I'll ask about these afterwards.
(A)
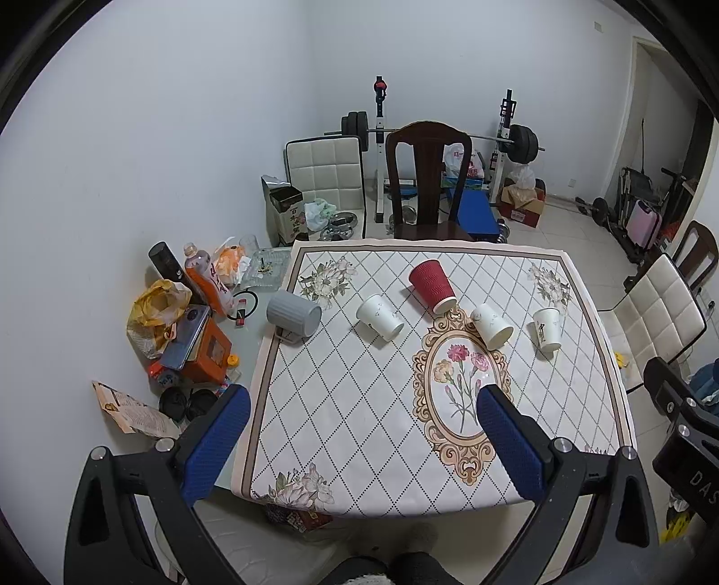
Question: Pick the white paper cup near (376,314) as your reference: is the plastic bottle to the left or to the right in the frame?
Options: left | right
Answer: left

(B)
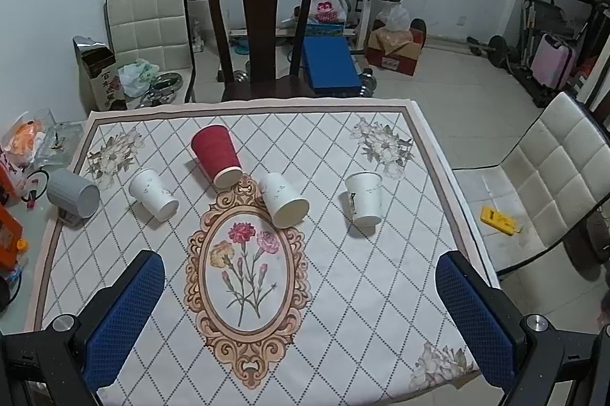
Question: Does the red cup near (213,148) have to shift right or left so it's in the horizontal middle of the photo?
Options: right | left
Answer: right

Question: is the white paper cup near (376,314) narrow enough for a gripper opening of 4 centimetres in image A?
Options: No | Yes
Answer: No

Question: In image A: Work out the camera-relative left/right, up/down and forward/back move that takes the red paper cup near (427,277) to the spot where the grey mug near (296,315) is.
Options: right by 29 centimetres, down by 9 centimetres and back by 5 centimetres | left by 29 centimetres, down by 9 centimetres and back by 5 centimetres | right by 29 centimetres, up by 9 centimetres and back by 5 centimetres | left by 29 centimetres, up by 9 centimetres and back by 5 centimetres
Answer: left by 29 centimetres, down by 9 centimetres and back by 5 centimetres

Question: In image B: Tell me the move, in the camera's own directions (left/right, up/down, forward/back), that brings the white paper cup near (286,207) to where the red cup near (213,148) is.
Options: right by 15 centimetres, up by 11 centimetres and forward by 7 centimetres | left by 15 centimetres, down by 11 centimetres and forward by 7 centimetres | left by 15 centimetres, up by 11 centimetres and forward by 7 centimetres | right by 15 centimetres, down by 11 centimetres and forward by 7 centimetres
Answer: left by 15 centimetres, up by 11 centimetres and forward by 7 centimetres

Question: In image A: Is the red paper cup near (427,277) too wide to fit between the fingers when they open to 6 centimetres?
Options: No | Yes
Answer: Yes

